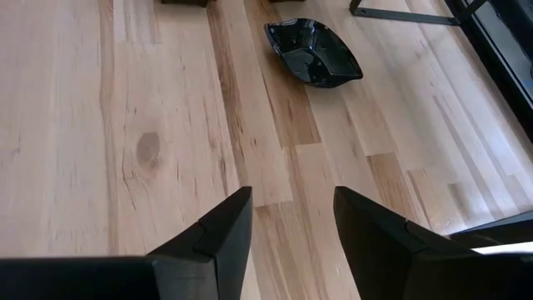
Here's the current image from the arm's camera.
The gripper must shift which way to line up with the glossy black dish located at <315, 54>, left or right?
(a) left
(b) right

b

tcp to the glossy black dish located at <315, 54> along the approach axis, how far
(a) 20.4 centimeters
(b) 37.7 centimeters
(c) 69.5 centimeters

a

